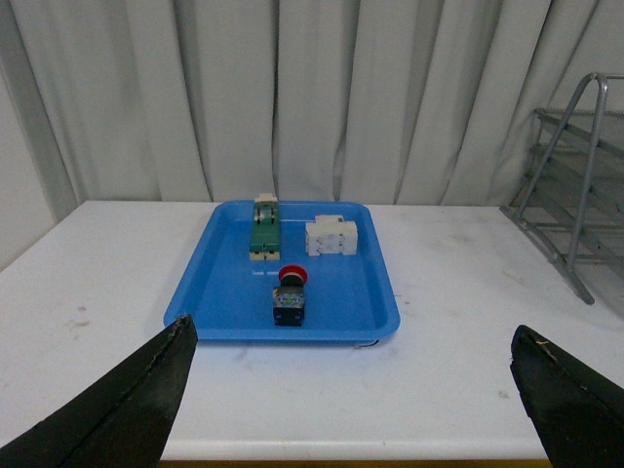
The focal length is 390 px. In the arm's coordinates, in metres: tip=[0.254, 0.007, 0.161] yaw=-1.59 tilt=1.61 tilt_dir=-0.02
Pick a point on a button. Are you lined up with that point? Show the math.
Button: at (291, 295)
Going straight down, the gripper lands: below the image
Offset right in the image ~ -0.028 m
Offset up in the image ~ 0.300 m
Image right, in the arm's axes = (cos(yaw), sin(yaw)) = (cos(-1.59), sin(-1.59)) = (-0.019, -1.000)
Image up, in the arm's axes = (-sin(yaw), cos(yaw)) = (1.000, -0.019)
Move = offset right * image right + offset up * image up = -0.028 * (-0.019, -1.000) + 0.300 * (1.000, -0.019) = (0.301, 0.022) m
New position = tip + move = (0.254, 0.007) + (0.301, 0.022) = (0.555, 0.029) m
Length of the move = sqrt(0.301**2 + 0.022**2) = 0.302 m
Lined up (within 0.02 m)? 0.302 >= 0.02, so no
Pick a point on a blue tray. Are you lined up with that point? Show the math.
Blue tray: at (225, 303)
Going straight down, the gripper lands: below the image
Offset right in the image ~ -0.112 m
Offset up in the image ~ 0.322 m
Image right, in the arm's axes = (cos(yaw), sin(yaw)) = (cos(-1.59), sin(-1.59)) = (-0.019, -1.000)
Image up, in the arm's axes = (-sin(yaw), cos(yaw)) = (1.000, -0.019)
Move = offset right * image right + offset up * image up = -0.112 * (-0.019, -1.000) + 0.322 * (1.000, -0.019) = (0.324, 0.106) m
New position = tip + move = (0.254, 0.007) + (0.324, 0.106) = (0.578, 0.113) m
Length of the move = sqrt(0.324**2 + 0.106**2) = 0.341 m
Lined up (within 0.02 m)? 0.341 >= 0.02, so no
